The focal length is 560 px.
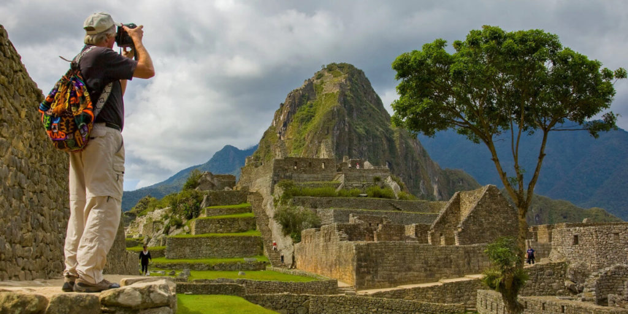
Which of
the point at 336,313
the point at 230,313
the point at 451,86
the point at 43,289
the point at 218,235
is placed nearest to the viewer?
the point at 43,289

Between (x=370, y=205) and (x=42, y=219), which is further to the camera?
(x=370, y=205)

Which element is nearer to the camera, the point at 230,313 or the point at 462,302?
the point at 230,313

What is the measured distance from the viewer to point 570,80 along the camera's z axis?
1948 centimetres

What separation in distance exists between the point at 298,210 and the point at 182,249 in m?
7.08

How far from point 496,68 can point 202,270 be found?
16.4 metres

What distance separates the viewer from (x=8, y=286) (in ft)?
17.3

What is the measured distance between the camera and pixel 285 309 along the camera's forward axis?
17.8 meters

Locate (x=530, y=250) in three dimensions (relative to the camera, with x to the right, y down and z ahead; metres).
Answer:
(8.63, 3.73, 22.50)

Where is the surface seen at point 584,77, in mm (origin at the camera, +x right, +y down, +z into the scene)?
(9353, -2743, 19469)

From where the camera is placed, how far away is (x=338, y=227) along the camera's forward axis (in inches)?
906

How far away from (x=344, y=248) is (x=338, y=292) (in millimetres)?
2595

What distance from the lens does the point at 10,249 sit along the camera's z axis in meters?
6.62

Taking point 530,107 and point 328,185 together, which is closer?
point 530,107

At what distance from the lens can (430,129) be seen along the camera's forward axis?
2223cm

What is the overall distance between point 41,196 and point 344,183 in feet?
101

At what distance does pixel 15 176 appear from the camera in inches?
275

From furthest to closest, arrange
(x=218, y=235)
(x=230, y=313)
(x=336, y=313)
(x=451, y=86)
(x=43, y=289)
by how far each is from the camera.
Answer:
(x=218, y=235)
(x=451, y=86)
(x=336, y=313)
(x=230, y=313)
(x=43, y=289)

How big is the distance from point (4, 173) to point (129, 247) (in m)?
30.1

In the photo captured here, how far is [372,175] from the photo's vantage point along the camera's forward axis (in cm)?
4031

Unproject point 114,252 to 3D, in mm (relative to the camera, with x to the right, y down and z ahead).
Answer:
(-4715, 2253, 13312)

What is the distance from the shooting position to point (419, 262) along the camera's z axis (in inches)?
842

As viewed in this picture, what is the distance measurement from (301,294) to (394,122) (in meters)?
7.93
